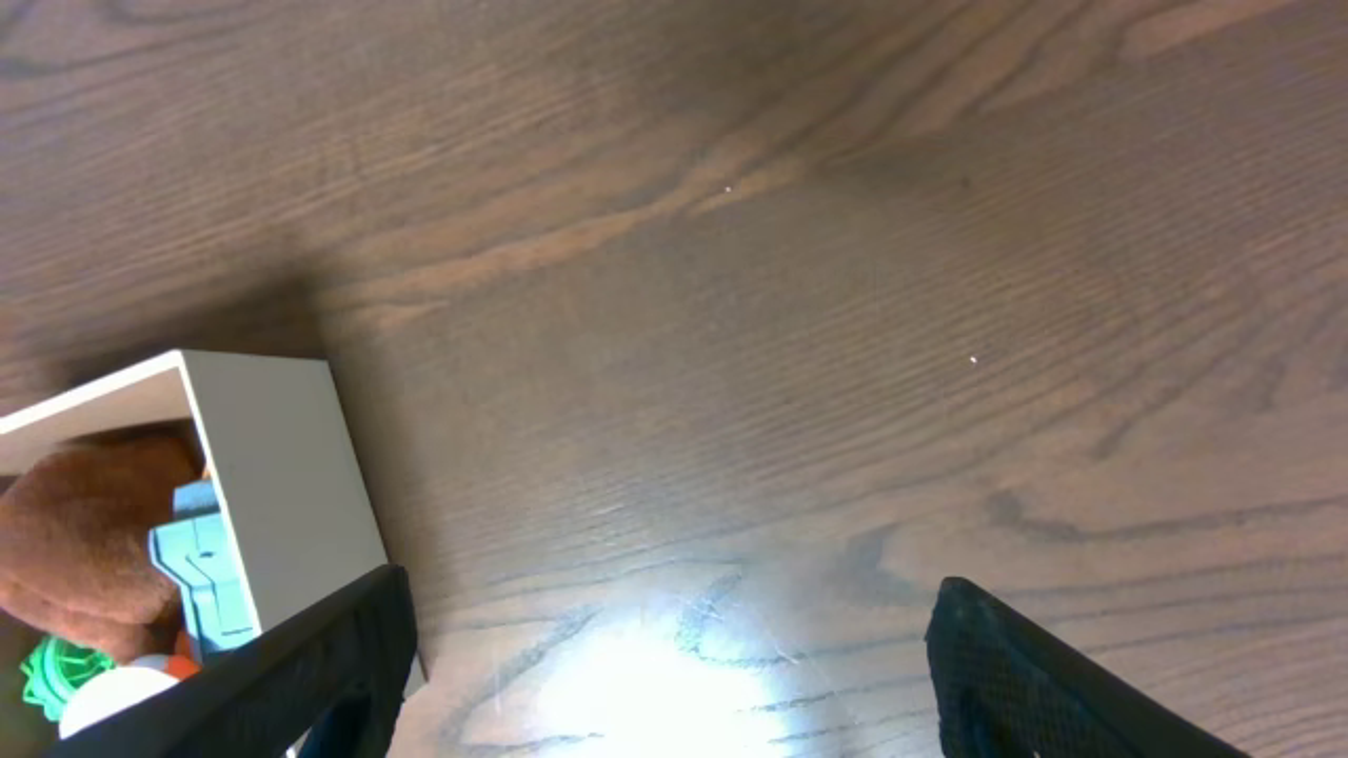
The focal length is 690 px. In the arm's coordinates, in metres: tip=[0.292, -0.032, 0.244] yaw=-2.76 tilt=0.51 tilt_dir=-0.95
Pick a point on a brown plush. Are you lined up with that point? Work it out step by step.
Brown plush: at (87, 590)
Spot straight below the gripper: (737, 479)
Error right in the picture ≈ -0.289 m
Error up in the picture ≈ -0.048 m
Picture right, in the arm's axes = (cos(yaw), sin(yaw)) = (cos(-2.76), sin(-2.76)) = (-0.928, -0.372)
Picture up, in the arm's axes = (-sin(yaw), cos(yaw)) = (0.372, -0.928)
Move = error right × picture right + error up × picture up = -0.289 × (-0.928, -0.372) + (-0.048) × (0.372, -0.928) = (0.250, 0.152) m
Goal = tip + move = (0.292, -0.032) + (0.250, 0.152) = (0.542, 0.120) m
Distance to move = √(0.250² + 0.152²) = 0.293 m
Lined up (within 0.02 m)? 0.293 ≥ 0.02, so no
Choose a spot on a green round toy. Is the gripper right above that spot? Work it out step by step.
Green round toy: at (64, 664)
Spot straight below the gripper: (737, 479)
Error right in the picture ≈ -0.332 m
Error up in the picture ≈ -0.093 m
Picture right, in the arm's axes = (cos(yaw), sin(yaw)) = (cos(-2.76), sin(-2.76)) = (-0.928, -0.372)
Picture up, in the arm's axes = (-sin(yaw), cos(yaw)) = (0.372, -0.928)
Move = error right × picture right + error up × picture up = -0.332 × (-0.928, -0.372) + (-0.093) × (0.372, -0.928) = (0.274, 0.210) m
Goal = tip + move = (0.292, -0.032) + (0.274, 0.210) = (0.566, 0.178) m
Distance to move = √(0.274² + 0.210²) = 0.345 m
Lined up (within 0.02 m)? 0.345 ≥ 0.02, so no
